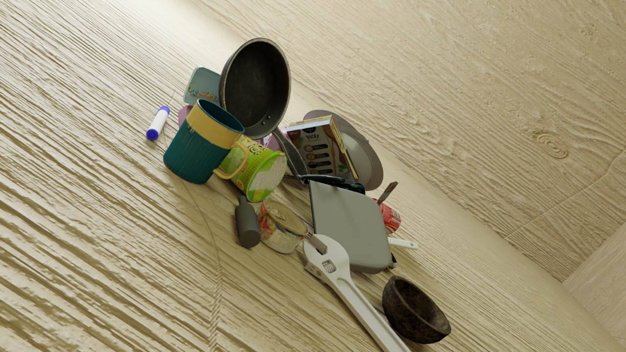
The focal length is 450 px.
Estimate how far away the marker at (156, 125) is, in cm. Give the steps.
Edge pixels: (166, 106), (149, 140)
Real size across the line of sight ≈ 6.5 cm
Size in the image = √((166 - 149)² + (140 - 106)²) = 38 px
Depth = focal length × real size / size in the image = 450 × 6.5 / 38 = 77.0 cm
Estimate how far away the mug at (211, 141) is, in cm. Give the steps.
Edge pixels: (229, 113), (187, 181)
Real size across the line of sight ≈ 12.3 cm
Size in the image = √((229 - 187)² + (181 - 113)²) = 80 px
Depth = focal length × real size / size in the image = 450 × 12.3 / 80 = 69.2 cm
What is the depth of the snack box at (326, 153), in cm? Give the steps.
Edge pixels: (320, 116), (348, 182)
Real size across the line of sight ≈ 16.3 cm
Size in the image = √((348 - 320)² + (182 - 116)²) = 72 px
Depth = focal length × real size / size in the image = 450 × 16.3 / 72 = 101.9 cm
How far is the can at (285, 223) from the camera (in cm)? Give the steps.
Edge pixels: (257, 210), (299, 243)
Real size across the line of sight ≈ 8.3 cm
Size in the image = √((299 - 257)² + (243 - 210)²) = 53 px
Depth = focal length × real size / size in the image = 450 × 8.3 / 53 = 70.5 cm
